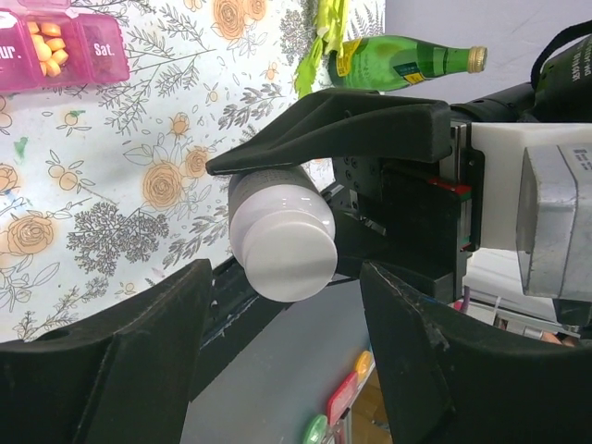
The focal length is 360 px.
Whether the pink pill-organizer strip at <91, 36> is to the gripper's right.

nope

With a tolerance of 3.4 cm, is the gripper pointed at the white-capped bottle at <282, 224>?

yep

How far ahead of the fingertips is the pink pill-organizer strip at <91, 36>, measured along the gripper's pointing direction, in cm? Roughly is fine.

approximately 15 cm

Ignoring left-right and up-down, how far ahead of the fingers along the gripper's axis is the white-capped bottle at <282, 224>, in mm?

approximately 9 mm

